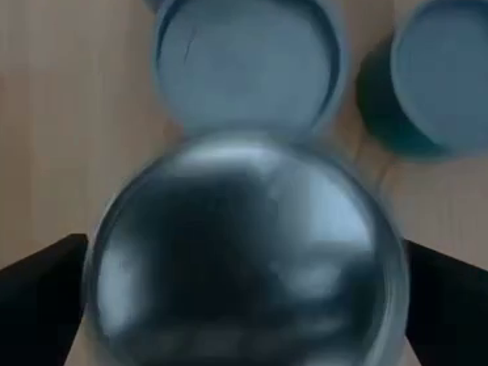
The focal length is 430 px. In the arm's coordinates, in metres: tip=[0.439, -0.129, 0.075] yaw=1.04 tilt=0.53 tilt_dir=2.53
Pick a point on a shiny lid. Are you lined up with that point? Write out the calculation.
Shiny lid: pixel (244, 268)
Where the gripper would land: (246, 260)
Error right in the picture ≈ -0.003 m
Error up in the picture ≈ -0.002 m
Picture right, in the arm's axes = (cos(yaw), sin(yaw)) = (cos(1.04), sin(1.04)) = (0.506, 0.862)
Picture up, in the arm's axes = (-sin(yaw), cos(yaw)) = (-0.862, 0.506)
Move = error right × picture right + error up × picture up = -0.003 × (0.506, 0.862) + (-0.002) × (-0.862, 0.506) = (0.000, -0.004) m
New position = tip + move = (0.439, -0.129) + (0.000, -0.004) = (0.439, -0.133) m
Length of the move = √(0.000² + (-0.004)²) = 0.004 m
Lined up (within 0.02 m)? 0.004 < 0.02, so yes
